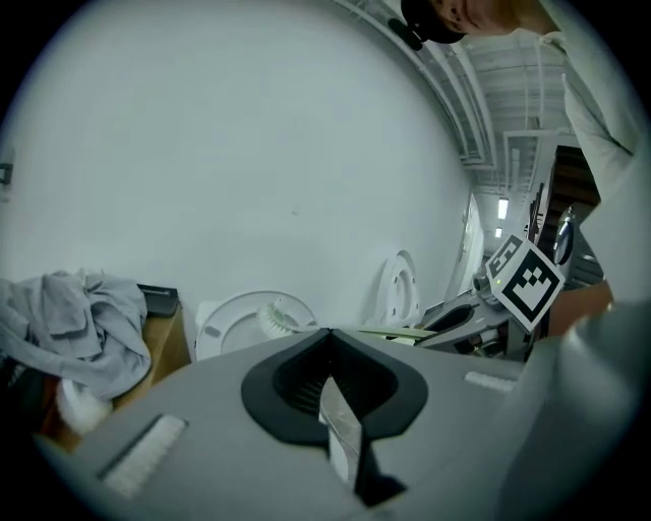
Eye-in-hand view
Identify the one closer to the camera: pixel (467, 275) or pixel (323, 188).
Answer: pixel (323, 188)
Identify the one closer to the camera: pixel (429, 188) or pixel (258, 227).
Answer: pixel (258, 227)
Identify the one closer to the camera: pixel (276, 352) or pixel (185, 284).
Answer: pixel (276, 352)
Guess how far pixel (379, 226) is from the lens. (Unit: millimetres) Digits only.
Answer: 850
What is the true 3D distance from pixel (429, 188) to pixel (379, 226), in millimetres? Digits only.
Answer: 745
